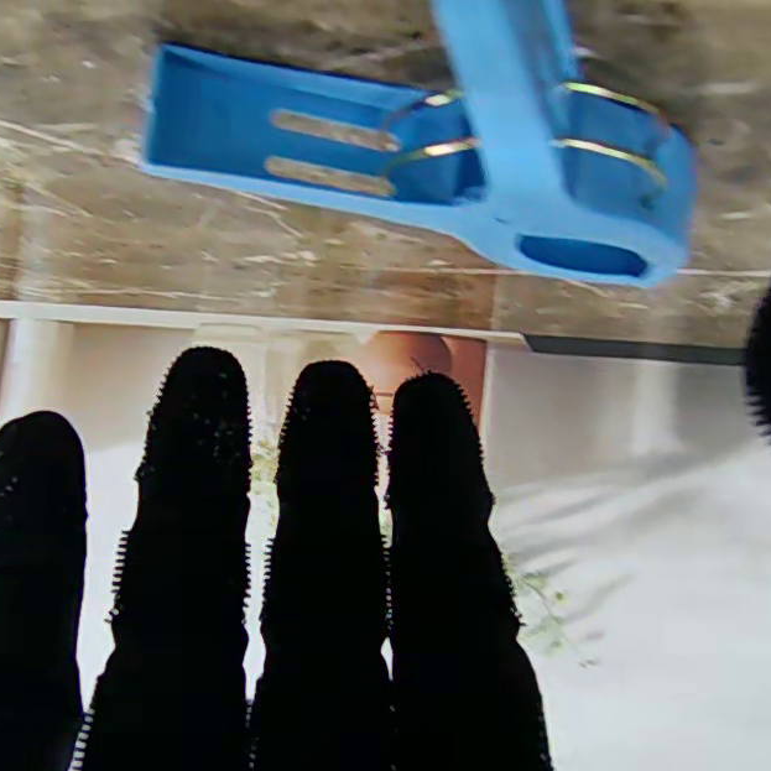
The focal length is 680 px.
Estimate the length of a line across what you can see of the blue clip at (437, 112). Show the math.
Real span ≈ 12.8 cm
Edge pixels: (155, 75), (690, 146)
Span in the image = √((690 − 155)² + (146 − 75)²) = 540 px
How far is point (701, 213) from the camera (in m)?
0.212
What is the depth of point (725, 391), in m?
0.528
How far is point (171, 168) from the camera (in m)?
0.164
